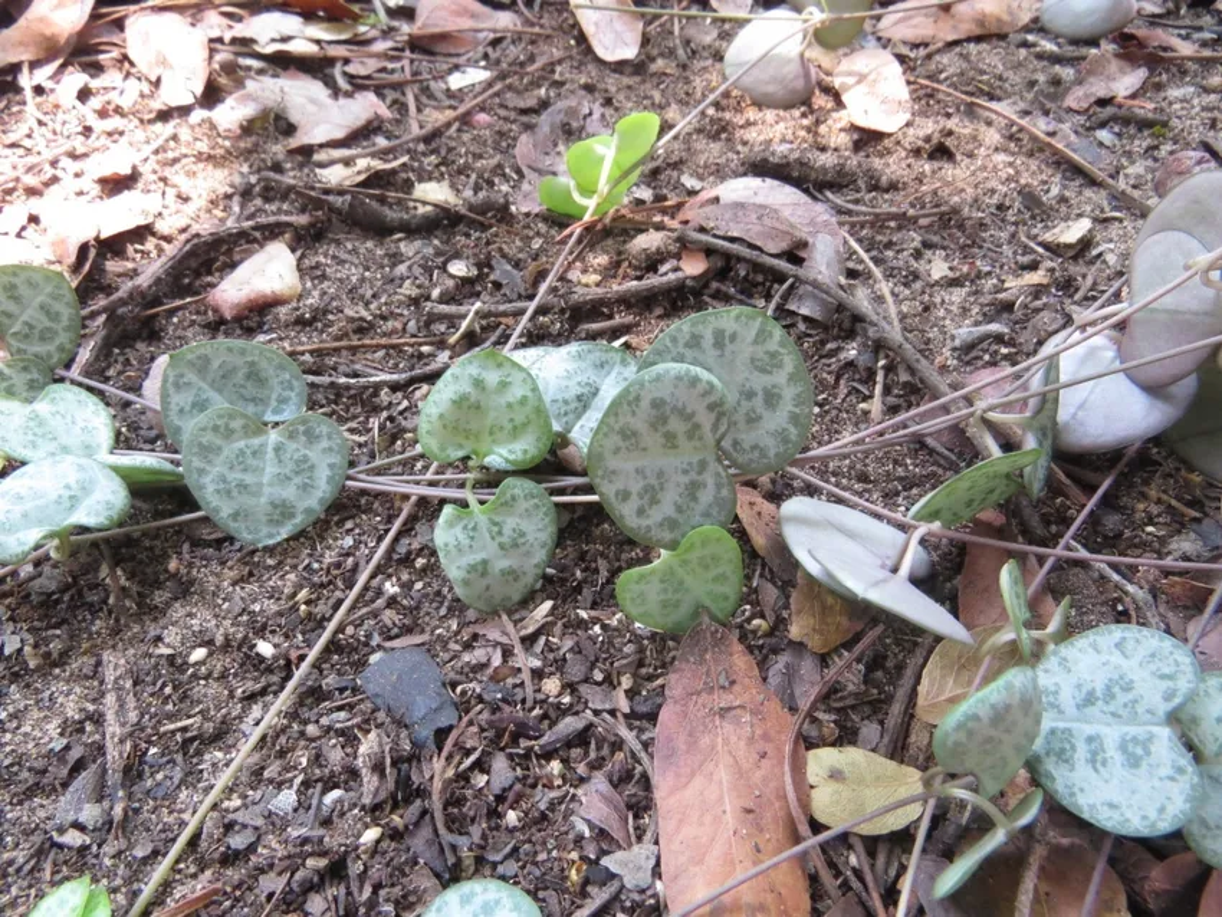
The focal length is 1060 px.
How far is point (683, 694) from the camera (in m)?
0.124
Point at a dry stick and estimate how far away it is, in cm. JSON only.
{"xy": [1047, 143], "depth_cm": 17.8}
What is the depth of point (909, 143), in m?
0.180
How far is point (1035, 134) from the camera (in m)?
0.179
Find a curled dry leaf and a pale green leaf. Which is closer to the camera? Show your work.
Curled dry leaf: at (168, 55), depth ≈ 18.7 cm
Pale green leaf: at (746, 381), depth ≈ 12.8 cm
Depths: 12.8 < 18.7
Answer: pale green leaf
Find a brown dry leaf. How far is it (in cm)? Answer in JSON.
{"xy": [299, 108], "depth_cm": 18.5}
